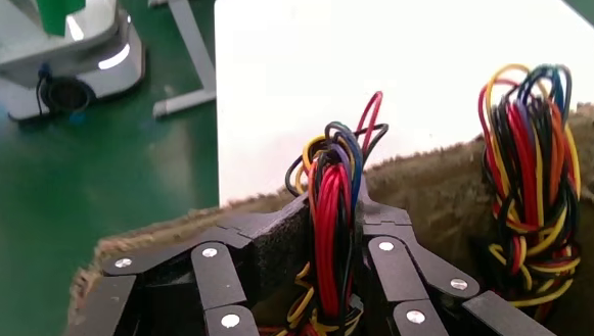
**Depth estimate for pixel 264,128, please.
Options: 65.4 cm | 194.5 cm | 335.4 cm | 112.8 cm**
65.4 cm

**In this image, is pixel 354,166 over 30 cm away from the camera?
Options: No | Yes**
No

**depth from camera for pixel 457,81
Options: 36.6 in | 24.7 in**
24.7 in

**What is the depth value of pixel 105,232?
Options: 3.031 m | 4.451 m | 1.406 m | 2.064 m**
1.406 m

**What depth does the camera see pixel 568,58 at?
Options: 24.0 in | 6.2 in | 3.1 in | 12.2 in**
24.0 in

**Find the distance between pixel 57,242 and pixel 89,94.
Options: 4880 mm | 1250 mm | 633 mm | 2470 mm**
633 mm

